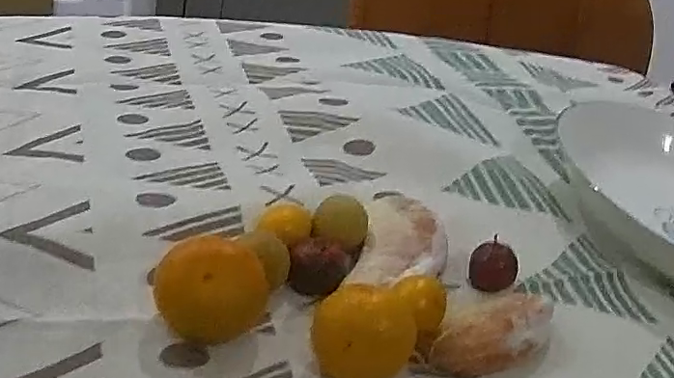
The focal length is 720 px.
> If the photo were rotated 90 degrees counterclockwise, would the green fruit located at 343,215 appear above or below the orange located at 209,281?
above
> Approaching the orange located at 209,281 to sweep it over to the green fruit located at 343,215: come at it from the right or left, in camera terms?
left
